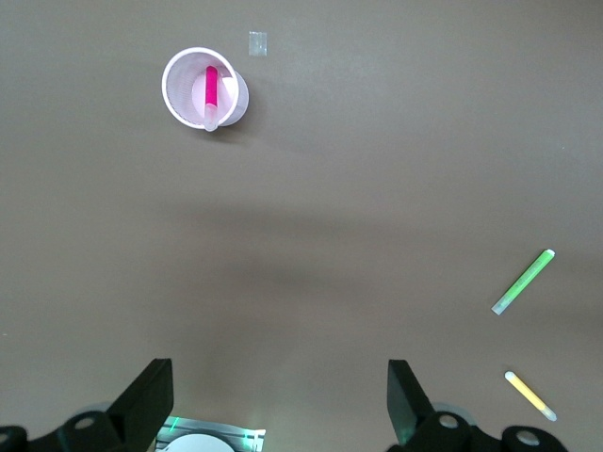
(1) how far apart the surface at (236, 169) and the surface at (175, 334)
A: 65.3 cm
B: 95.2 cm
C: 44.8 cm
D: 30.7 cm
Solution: D
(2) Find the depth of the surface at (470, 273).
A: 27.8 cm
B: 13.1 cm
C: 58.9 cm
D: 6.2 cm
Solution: C
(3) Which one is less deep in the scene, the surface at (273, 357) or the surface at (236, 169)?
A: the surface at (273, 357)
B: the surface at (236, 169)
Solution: B
